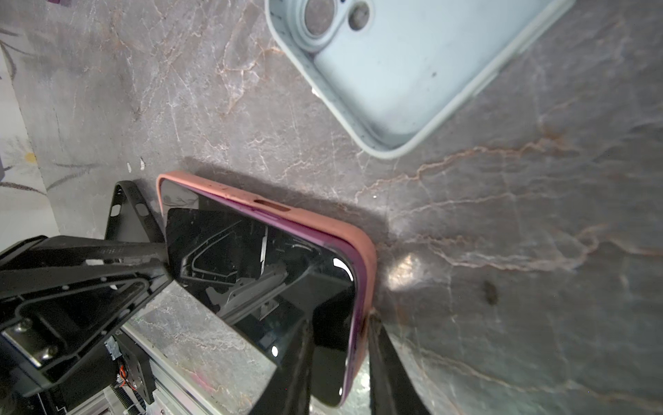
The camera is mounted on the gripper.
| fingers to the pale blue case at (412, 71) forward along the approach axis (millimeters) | 19 |
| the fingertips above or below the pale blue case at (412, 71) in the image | below |
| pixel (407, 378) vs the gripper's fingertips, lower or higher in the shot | lower |
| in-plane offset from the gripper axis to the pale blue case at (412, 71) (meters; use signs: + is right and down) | [0.024, -0.088] |
